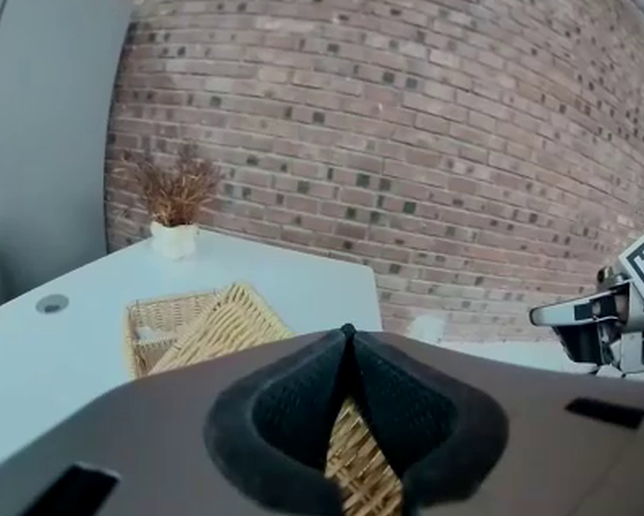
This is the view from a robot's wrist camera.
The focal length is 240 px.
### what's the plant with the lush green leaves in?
its stems are brown and dry; it's in a white pot

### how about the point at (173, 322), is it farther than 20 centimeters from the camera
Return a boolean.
true

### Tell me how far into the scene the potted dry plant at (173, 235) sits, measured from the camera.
approx. 50 centimeters

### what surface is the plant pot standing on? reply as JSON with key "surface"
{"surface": "white tabletop"}

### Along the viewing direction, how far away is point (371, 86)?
approx. 64 centimeters

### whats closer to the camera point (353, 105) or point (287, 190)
point (353, 105)

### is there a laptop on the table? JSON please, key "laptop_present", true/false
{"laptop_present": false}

